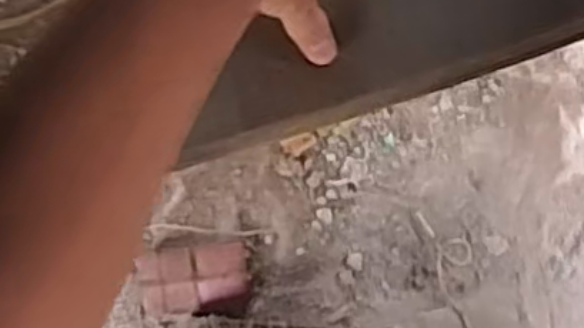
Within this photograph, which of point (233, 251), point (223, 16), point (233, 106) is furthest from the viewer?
point (233, 251)

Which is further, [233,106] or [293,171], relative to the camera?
[293,171]

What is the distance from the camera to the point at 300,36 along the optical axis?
0.465 meters

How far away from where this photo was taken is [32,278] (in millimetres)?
245

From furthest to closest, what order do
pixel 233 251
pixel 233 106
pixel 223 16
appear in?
pixel 233 251
pixel 233 106
pixel 223 16

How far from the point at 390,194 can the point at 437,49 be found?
24.2 cm

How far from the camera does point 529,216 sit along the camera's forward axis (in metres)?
0.703

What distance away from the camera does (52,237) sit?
254mm

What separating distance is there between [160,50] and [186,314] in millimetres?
429

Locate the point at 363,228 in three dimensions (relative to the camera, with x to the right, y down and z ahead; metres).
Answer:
(0.055, 0.050, 0.715)

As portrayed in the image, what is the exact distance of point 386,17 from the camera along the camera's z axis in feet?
1.635

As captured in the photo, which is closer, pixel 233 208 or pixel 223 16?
pixel 223 16

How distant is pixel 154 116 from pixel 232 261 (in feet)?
1.337

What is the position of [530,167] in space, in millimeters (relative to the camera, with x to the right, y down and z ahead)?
(184, 3, 705)

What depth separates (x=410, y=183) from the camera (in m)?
0.722

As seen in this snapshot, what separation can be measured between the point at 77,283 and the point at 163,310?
0.452 meters

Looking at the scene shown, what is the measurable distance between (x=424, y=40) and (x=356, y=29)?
3.7 centimetres

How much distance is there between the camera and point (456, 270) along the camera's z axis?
0.701 meters

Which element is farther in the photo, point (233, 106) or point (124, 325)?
point (124, 325)

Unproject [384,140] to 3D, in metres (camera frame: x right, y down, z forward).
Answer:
(0.073, -0.019, 0.727)

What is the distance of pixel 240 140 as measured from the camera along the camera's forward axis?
1.599 ft

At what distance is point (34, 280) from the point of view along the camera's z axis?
24.5 centimetres

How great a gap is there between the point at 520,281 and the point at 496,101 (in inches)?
5.52
